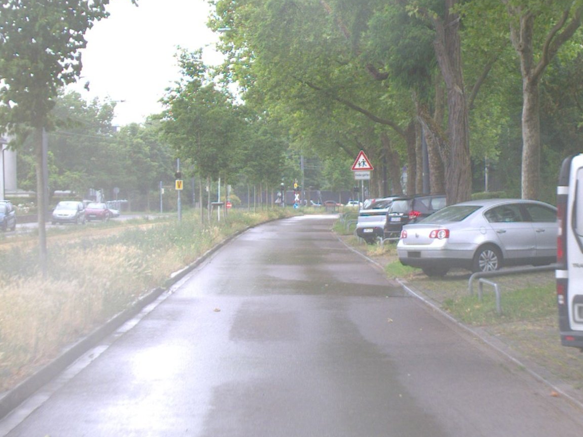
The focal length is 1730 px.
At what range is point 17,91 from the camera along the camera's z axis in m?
21.7

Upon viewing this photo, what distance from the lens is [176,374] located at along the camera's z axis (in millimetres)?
15096

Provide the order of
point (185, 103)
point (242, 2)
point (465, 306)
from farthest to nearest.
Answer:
point (185, 103), point (242, 2), point (465, 306)

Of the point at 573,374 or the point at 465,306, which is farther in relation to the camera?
the point at 465,306

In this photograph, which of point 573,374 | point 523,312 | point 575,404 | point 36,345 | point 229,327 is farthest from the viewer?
point 523,312

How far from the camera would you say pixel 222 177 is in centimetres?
7223

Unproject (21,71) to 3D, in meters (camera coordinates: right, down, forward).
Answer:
(-3.27, -1.76, 20.93)

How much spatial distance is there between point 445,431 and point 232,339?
289 inches

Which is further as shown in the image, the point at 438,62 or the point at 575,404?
the point at 438,62

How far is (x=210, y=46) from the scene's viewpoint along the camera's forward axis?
64.9 meters

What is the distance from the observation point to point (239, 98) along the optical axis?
237 ft

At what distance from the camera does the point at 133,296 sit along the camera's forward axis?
22416 millimetres

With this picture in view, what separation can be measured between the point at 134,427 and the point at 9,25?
10266mm

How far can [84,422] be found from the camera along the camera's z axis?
11.9m

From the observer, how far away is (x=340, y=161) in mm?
63889

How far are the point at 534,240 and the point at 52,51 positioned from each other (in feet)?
46.6

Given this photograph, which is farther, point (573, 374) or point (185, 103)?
point (185, 103)

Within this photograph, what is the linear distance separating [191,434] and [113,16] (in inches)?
464

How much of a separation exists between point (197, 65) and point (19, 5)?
139ft

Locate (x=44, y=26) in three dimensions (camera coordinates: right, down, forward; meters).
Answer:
(-3.01, -2.33, 21.10)

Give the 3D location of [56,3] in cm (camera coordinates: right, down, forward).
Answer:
(-285, -260, 2099)

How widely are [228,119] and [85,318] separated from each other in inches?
1858

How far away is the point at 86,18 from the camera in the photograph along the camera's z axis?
21.9m
